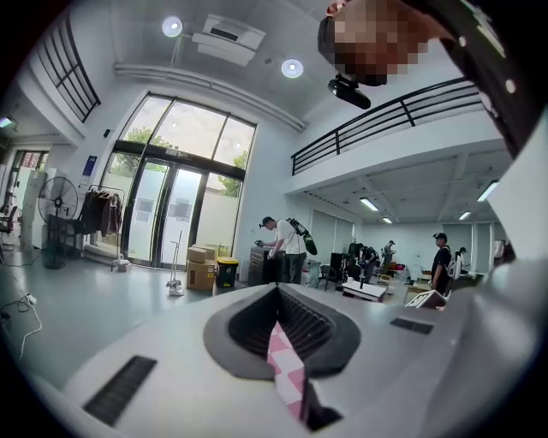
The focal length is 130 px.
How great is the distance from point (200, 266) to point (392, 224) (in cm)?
733.5

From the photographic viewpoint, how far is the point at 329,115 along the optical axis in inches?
110.06

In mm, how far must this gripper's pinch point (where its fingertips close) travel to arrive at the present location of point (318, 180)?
2838

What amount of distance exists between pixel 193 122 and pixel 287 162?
2.921 meters

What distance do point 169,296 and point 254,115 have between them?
15.520 ft

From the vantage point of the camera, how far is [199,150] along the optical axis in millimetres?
2749

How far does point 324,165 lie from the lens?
8.228ft

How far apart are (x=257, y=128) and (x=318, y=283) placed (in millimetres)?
4945

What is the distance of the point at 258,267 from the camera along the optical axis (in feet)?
7.805

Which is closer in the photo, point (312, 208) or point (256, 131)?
point (256, 131)

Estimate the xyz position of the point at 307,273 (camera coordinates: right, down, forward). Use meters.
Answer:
(0.768, 1.202, 2.796)

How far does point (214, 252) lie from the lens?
8.001 feet

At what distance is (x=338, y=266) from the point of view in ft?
13.710

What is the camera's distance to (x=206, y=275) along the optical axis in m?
2.008

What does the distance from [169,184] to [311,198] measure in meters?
4.078

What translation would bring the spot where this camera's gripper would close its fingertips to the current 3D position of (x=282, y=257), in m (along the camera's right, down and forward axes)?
(0.169, 0.700, 2.461)

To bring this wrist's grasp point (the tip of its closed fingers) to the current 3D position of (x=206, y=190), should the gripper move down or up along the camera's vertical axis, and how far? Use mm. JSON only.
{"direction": "up", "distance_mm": 792}

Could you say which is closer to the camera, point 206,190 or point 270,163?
point 206,190

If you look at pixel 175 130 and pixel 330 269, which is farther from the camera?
pixel 330 269

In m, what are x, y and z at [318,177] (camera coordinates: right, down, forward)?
(0.943, -0.941, 2.629)

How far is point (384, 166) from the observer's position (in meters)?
1.559

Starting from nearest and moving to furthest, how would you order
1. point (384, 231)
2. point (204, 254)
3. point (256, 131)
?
point (204, 254)
point (256, 131)
point (384, 231)

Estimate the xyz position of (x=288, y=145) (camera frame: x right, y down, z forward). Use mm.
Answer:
(477, -2451, 3839)

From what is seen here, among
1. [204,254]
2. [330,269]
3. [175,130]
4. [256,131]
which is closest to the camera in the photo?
[204,254]

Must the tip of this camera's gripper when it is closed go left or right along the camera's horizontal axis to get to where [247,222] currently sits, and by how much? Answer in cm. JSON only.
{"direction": "left", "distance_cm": 65.2}

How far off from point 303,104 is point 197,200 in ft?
14.546

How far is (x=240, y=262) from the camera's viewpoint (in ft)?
9.759
